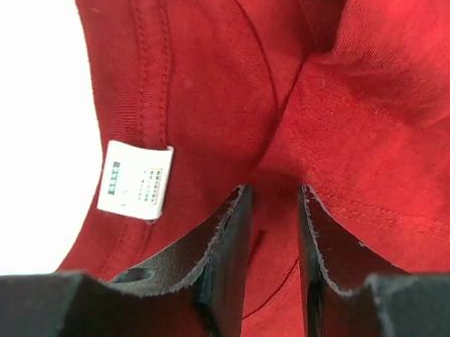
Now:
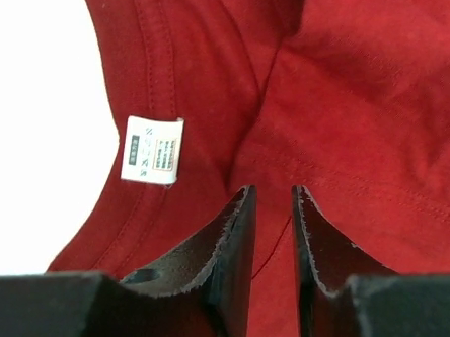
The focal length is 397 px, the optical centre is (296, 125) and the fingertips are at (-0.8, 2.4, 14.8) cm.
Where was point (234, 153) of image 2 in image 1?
[240, 181]
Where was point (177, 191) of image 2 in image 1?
[167, 224]
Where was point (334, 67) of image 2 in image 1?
[371, 86]
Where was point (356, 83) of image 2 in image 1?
[395, 105]
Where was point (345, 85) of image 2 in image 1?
[380, 105]
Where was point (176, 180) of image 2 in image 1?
[161, 214]
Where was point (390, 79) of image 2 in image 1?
[437, 102]
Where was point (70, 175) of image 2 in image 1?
[49, 201]
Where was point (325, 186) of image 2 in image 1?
[345, 217]
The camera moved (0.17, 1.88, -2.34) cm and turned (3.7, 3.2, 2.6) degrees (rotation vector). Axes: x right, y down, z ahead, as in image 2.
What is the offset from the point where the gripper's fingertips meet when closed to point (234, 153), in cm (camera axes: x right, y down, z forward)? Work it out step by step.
Match in image 1: (240, 181)
Lens distortion: small
Corrected for the turn = (240, 181) rotated by (-3.7, -3.2, -2.6) degrees = (220, 211)
Parallax in y = 211 - 153 = 58 px
Pixels from centre = 211 - 125 = 86 px
Depth = (focal length * move down - pixels from centre * move ahead) / parallax = (397 * 1.88 - 86 * (-2.34)) / 58 = (746.36 - (-201.24)) / 58 = 947.6 / 58 = 16.3 cm
Right of the camera = (x - centre x) * depth / focal length = (234 - 296) * 16.3 / 397 = -2.5 cm
Down from the camera = (y - centre y) * depth / focal length = (153 - 125) * 16.3 / 397 = 1.1 cm
From the fingertips = (right, down, depth) - fingertips = (-2.5, 1.1, 16.3) - (-0.8, 2.4, 14.8) = (-1.7, -1.3, 1.5) cm
Between the fingers? no
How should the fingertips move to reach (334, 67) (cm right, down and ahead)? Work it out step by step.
Match in image 1: (371, 86)
Lens distortion: small
Corrected for the turn = (371, 86) rotated by (-3.7, -3.2, -2.6) degrees = (347, 109)
Parallax in y = 109 - 67 = 42 px
Pixels from centre = 109 - 125 = -16 px
Depth = (focal length * move down - pixels from centre * move ahead) / parallax = (397 * 1.88 - (-16) * (-2.34)) / 42 = (746.36 - 37.44) / 42 = 708.92 / 42 = 16.9 cm
Right of the camera = (x - centre x) * depth / focal length = (334 - 296) * 16.9 / 397 = 1.6 cm
Down from the camera = (y - centre y) * depth / focal length = (67 - 125) * 16.9 / 397 = -2.5 cm
From the fingertips = (right, down, depth) - fingertips = (1.6, -2.5, 16.9) - (-0.8, 2.4, 14.8) = (2.4, -4.9, 2.1) cm
Between the fingers? no
